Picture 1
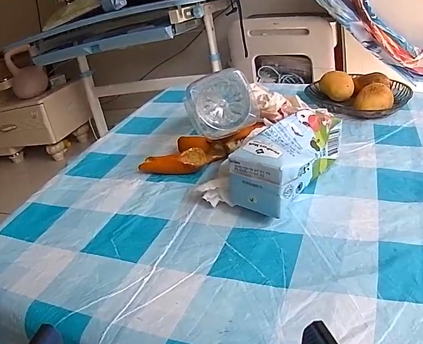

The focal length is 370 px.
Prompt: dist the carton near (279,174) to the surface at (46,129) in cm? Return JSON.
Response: {"estimate_cm": 145.4}

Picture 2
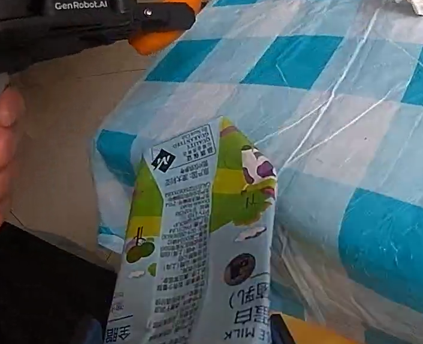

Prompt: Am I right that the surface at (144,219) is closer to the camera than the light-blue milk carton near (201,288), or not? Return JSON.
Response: {"estimate": false}

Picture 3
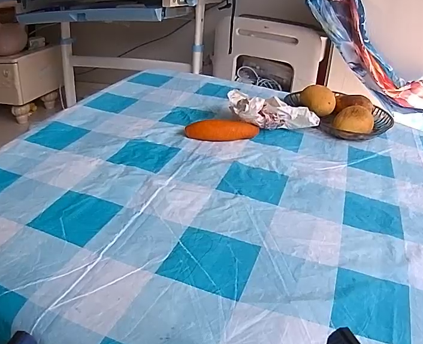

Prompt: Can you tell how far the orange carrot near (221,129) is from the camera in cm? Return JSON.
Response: {"estimate_cm": 39.2}

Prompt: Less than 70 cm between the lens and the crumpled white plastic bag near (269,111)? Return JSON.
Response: {"estimate": true}

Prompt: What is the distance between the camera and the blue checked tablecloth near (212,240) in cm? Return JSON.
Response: {"estimate_cm": 25.1}

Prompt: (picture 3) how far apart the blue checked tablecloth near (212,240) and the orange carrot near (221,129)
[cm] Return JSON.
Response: {"estimate_cm": 16.9}

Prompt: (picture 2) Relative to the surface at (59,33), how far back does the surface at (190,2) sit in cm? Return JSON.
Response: {"estimate_cm": 8.0}

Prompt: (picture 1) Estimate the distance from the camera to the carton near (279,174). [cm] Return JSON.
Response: {"estimate_cm": 24.7}

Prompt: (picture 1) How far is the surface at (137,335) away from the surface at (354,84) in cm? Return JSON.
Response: {"estimate_cm": 44.3}

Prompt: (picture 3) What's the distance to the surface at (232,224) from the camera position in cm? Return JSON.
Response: {"estimate_cm": 27.0}

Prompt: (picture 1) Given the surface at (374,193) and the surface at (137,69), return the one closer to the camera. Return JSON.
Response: {"estimate": "surface at (374,193)"}

